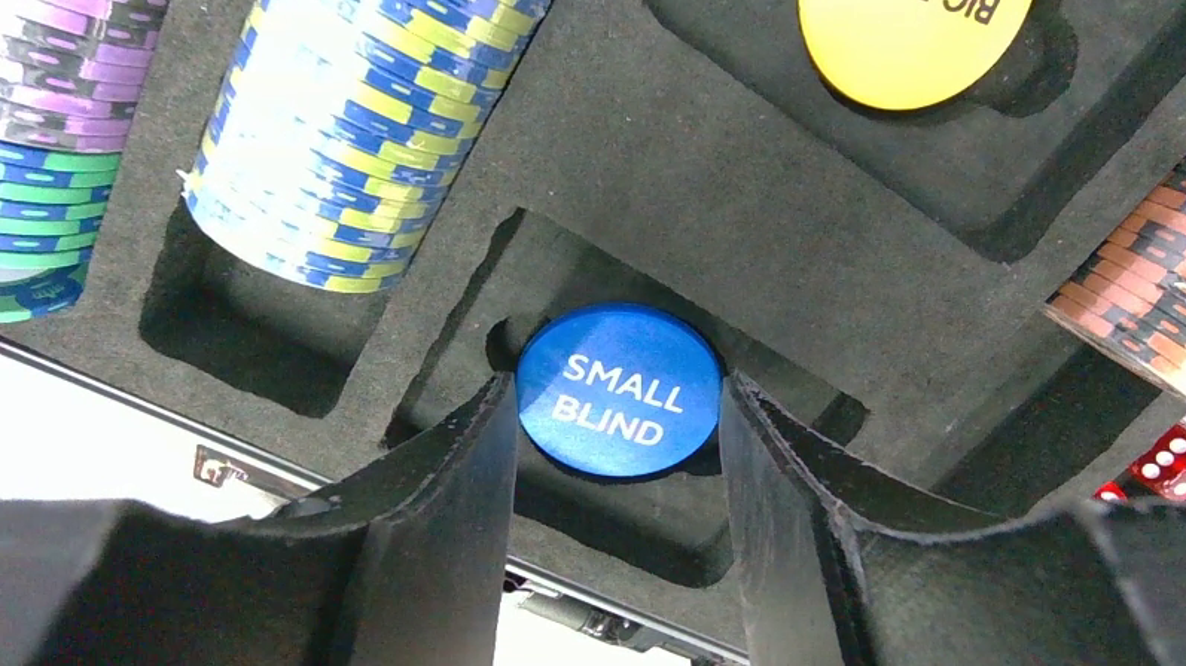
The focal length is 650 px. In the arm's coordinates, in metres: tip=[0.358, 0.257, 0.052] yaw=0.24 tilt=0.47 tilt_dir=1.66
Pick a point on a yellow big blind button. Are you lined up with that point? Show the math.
Yellow big blind button: at (912, 18)
Spot straight below the gripper: (620, 383)
Gap right in the image ≈ 0.058 m
Gap up in the image ≈ 0.078 m
Image right, in the arm's axes = (cos(yaw), sin(yaw)) = (cos(0.24), sin(0.24)) = (0.971, 0.238)
Image up, in the arm's axes = (-sin(yaw), cos(yaw)) = (-0.238, 0.971)
Move = gap right · image right + gap up · image up = 0.058 · (0.971, 0.238) + 0.078 · (-0.238, 0.971) = (0.038, 0.090) m
New position = tip + move = (0.358, 0.257) + (0.038, 0.090) = (0.396, 0.347) m
Length of the move = √(0.038² + 0.090²) = 0.098 m
Lined up (within 0.02 m)? 0.098 ≥ 0.02, so no
